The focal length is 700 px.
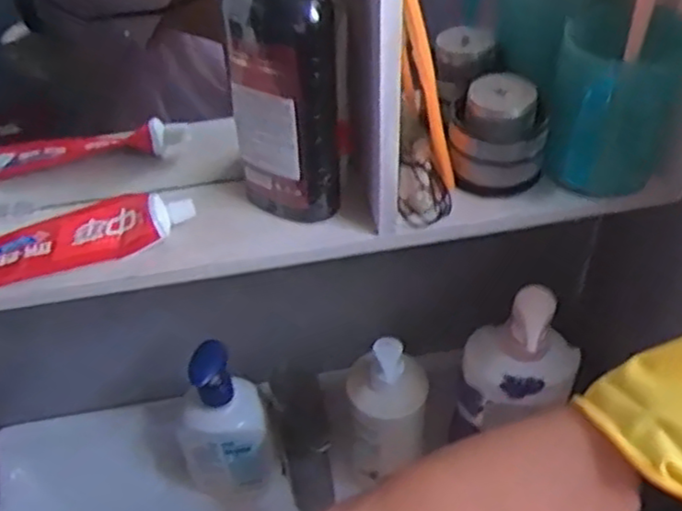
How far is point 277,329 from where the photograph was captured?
0.679m

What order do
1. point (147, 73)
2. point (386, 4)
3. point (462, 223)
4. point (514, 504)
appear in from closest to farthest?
point (514, 504)
point (386, 4)
point (462, 223)
point (147, 73)

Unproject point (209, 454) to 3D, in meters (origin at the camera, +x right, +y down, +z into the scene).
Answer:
(-0.122, 0.185, 0.643)

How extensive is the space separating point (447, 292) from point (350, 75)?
1.050 feet

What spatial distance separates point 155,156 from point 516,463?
0.377 metres

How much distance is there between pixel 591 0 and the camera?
1.684 ft

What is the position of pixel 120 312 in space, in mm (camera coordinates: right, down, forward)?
(-165, 42, 515)

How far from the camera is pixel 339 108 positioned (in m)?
0.466

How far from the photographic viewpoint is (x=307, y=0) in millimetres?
396

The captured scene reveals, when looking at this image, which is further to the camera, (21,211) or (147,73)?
(147,73)

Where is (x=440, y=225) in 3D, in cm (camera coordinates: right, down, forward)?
(7.0, -2.1, 49.6)

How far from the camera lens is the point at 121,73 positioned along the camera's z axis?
0.938 m

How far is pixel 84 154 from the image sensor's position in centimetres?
56.1

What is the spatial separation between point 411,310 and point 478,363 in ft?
0.551

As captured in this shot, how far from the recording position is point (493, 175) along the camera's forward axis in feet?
1.638

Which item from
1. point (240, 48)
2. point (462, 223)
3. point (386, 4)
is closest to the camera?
point (386, 4)

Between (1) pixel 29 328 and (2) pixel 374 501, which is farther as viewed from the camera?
(1) pixel 29 328

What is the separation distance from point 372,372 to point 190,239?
0.216 metres

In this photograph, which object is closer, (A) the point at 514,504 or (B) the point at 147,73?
(A) the point at 514,504

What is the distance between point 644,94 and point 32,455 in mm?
639

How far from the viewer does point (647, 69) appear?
1.552 feet

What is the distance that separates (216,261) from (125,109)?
2.025ft

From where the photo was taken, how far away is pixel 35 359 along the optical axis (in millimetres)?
578
